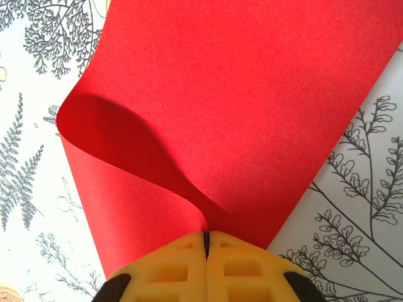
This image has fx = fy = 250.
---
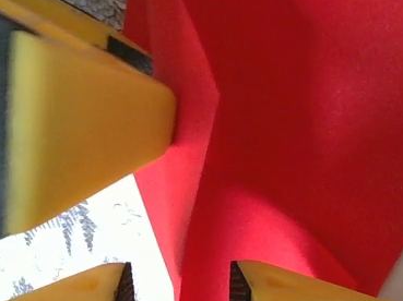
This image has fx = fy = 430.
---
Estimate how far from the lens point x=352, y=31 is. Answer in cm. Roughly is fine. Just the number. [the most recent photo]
8

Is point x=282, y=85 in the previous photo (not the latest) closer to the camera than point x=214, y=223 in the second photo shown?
Yep.

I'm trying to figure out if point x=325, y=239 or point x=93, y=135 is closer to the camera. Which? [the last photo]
point x=93, y=135

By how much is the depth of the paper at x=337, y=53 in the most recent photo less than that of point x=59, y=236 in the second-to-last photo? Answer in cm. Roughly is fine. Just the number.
4

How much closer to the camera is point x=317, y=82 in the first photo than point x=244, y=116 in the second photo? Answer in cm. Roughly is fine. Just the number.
3

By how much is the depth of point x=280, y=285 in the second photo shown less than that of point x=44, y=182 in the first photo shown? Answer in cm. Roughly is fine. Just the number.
4

